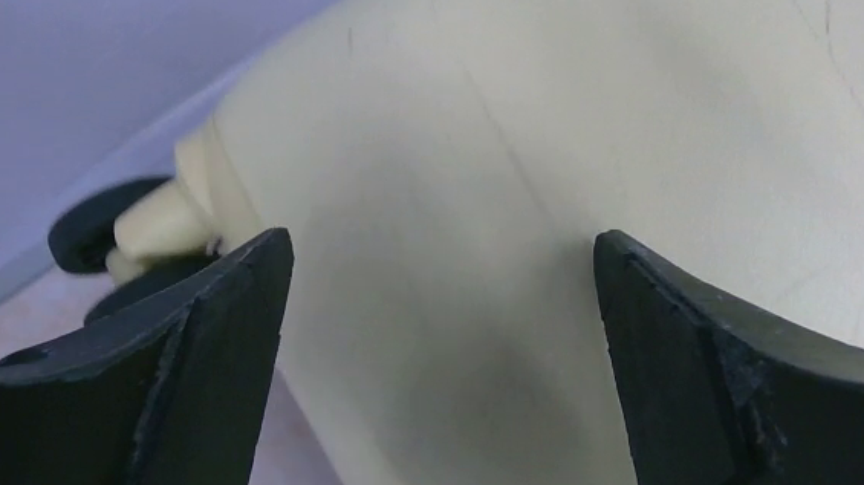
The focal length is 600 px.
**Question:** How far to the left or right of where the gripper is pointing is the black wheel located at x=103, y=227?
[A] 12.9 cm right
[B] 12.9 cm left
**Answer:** [B]

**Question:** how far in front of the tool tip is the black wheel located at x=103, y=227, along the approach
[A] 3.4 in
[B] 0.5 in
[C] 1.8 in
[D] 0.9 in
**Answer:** [C]

